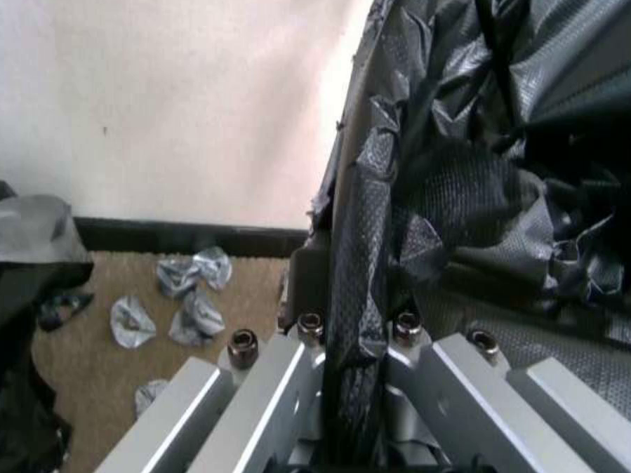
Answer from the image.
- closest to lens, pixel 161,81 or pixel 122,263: pixel 161,81
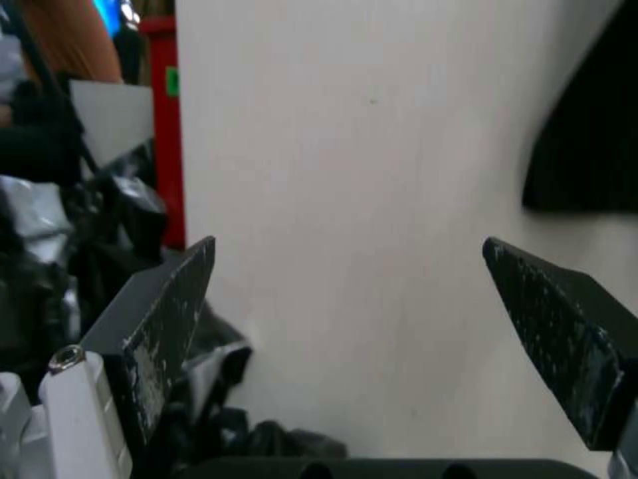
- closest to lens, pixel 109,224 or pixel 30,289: pixel 30,289
